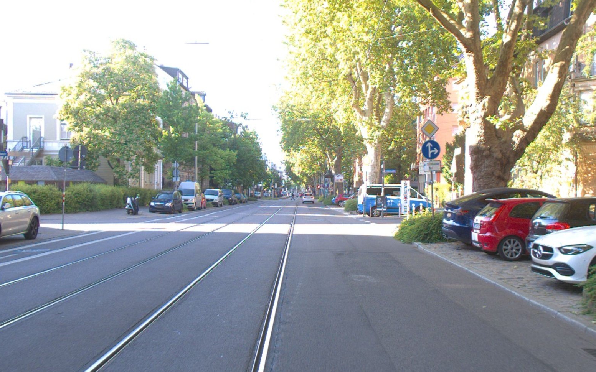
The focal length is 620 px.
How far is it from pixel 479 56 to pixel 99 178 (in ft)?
122

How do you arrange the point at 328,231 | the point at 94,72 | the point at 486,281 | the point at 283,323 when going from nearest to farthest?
the point at 283,323 < the point at 486,281 < the point at 328,231 < the point at 94,72

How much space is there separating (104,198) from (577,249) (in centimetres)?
3920

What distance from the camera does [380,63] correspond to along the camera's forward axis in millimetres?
42098

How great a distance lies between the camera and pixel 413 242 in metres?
19.3

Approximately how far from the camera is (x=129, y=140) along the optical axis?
167ft

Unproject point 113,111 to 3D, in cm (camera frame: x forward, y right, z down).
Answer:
(5146, -1519, -583)

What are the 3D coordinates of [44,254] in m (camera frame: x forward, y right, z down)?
(15.71, -6.35, 1.64)

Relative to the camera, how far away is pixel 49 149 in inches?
2291

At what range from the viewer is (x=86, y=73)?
51.3 meters

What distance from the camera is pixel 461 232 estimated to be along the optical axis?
652 inches

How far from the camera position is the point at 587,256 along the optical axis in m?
9.35

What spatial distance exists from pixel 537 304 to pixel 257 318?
14.3 feet

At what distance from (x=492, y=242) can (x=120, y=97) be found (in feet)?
142

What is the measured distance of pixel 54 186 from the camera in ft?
134

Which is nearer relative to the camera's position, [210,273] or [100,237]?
[210,273]

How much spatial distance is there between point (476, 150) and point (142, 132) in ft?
126

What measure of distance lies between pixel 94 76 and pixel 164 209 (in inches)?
548

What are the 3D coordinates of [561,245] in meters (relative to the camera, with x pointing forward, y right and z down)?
(9.53, 4.11, 0.88)

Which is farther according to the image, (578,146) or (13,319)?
(578,146)

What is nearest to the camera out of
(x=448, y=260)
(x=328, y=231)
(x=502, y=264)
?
(x=502, y=264)

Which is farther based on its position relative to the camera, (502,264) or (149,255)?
(149,255)

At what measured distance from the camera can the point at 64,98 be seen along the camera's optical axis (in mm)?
53914
